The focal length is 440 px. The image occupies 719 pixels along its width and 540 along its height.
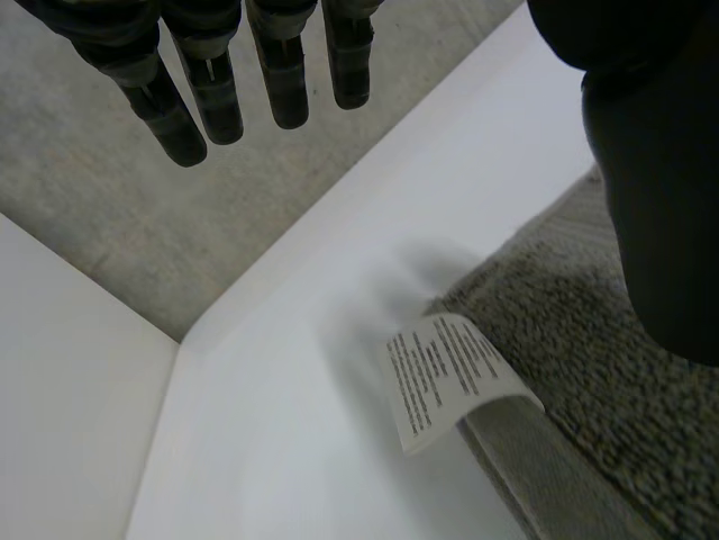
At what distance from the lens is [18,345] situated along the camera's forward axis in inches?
14.57

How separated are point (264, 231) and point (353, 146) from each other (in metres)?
0.160

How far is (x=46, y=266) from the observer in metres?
0.479

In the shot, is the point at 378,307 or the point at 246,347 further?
the point at 246,347

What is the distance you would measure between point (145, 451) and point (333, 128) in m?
0.413

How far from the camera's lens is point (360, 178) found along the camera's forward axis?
1.725ft

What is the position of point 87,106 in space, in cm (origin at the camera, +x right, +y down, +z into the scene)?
(-30.4, -18.6, 48.6)

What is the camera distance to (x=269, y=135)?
54.4 centimetres

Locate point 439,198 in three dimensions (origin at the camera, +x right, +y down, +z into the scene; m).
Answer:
(0.061, -0.058, 0.340)

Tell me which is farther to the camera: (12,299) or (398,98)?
(398,98)

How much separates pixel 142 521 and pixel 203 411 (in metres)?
0.087

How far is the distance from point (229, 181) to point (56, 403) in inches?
12.00

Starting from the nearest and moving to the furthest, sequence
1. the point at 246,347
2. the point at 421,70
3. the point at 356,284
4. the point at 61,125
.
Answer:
the point at 356,284 → the point at 246,347 → the point at 61,125 → the point at 421,70

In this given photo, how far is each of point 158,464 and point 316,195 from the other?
0.358 meters

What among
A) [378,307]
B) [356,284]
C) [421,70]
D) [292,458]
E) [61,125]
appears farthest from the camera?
[421,70]

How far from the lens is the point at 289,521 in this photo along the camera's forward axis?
211 millimetres

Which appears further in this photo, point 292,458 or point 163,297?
point 163,297

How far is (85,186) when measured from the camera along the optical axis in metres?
0.510

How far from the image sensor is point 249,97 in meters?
0.524

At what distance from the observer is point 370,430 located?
21.3cm

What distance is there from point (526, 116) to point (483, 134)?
0.041m

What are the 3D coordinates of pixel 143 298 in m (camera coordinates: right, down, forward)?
(-0.281, 0.032, 0.567)

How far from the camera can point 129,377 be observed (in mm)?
450
